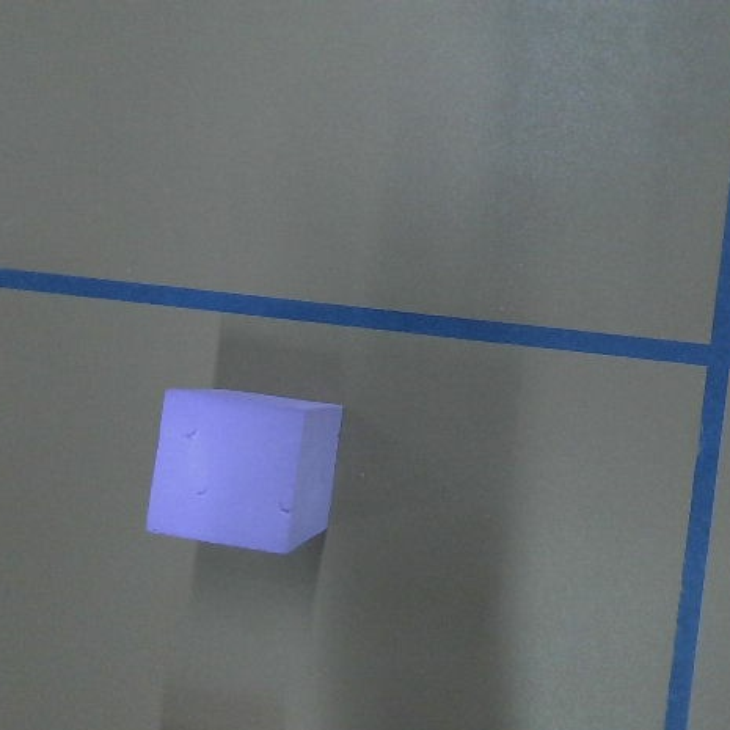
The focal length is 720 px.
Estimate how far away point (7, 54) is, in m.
0.38
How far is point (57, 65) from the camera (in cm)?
37.7
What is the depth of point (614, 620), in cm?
34.2
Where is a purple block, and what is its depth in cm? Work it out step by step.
Location: (244, 459)
Endpoints: (157, 457), (331, 482)
Span in the image = √((331 − 157)² + (482 − 457)²) = 176 px
True span ≈ 7.9 cm
Distance from the camera = focal length × true span / span in the image = 720 × 7.9 / 176 = 32.3 cm
